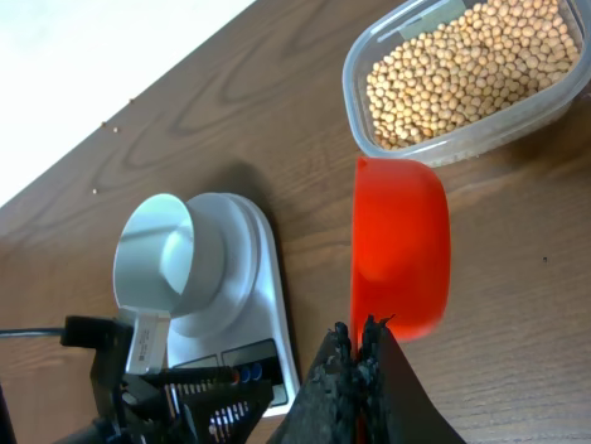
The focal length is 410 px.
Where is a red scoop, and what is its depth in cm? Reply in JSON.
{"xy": [402, 247], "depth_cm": 11.1}
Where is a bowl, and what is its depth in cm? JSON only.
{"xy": [174, 247], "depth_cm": 41.4}
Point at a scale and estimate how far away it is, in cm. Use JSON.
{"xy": [262, 293], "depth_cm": 36.7}
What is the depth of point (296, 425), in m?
0.060
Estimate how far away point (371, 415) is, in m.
0.063
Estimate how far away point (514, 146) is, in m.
0.300
